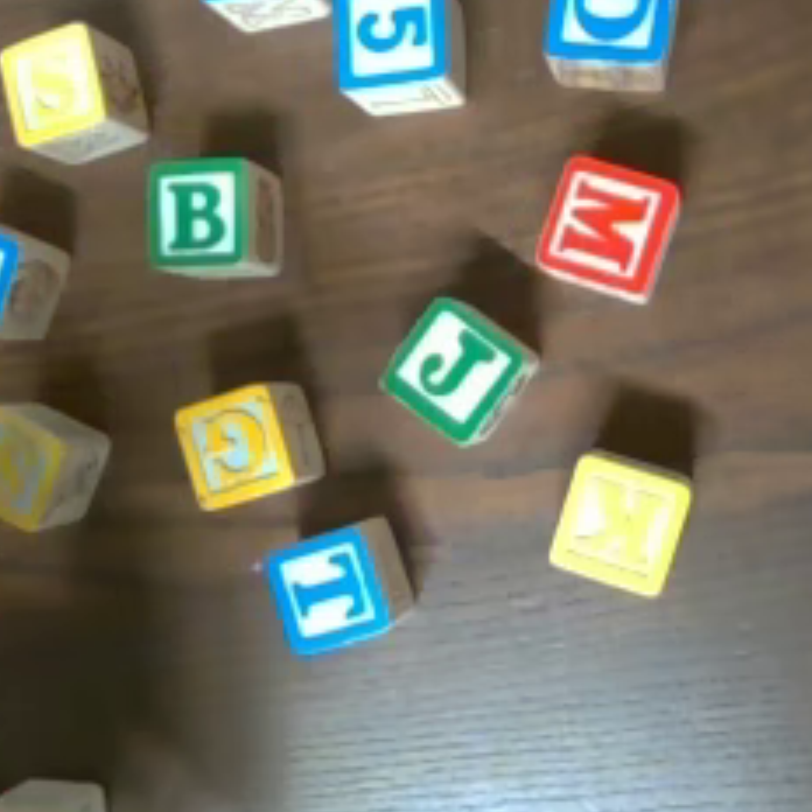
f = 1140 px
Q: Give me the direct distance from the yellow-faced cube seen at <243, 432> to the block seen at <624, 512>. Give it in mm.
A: ~107 millimetres
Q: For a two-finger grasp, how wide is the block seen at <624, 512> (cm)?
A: ~3.0 centimetres
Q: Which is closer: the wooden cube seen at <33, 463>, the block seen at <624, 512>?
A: the block
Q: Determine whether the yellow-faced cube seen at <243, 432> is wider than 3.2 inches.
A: no
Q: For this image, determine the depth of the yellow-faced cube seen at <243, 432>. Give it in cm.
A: ~32.0 centimetres
